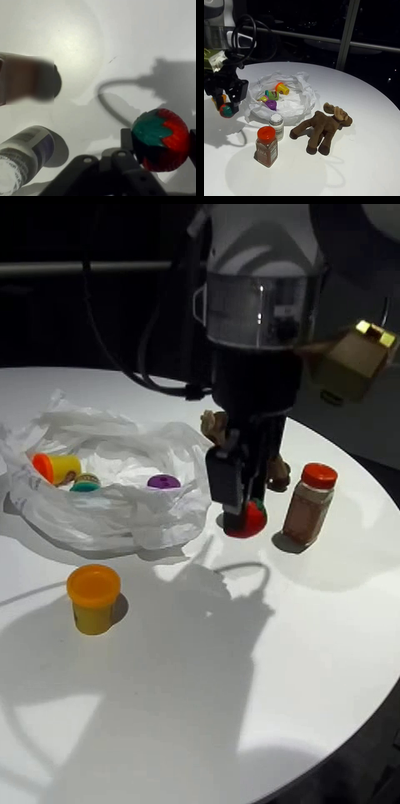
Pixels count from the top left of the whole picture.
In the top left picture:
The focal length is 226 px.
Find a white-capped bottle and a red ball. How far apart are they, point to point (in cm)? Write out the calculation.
White-capped bottle: pixel (17, 160), depth ≈ 19.9 cm
Red ball: pixel (176, 132), depth ≈ 15.2 cm
Offset in the image plane ≈ 13.1 cm
Depth offset = 19.9 - 15.2 = 4.7 cm
Straight-line distance = √(offset in the image plane² + depth offset²) = √(13.1² + 4.7²) = 13.9 cm
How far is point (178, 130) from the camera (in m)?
0.153
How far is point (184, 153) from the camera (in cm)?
15.3
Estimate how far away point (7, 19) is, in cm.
25.4
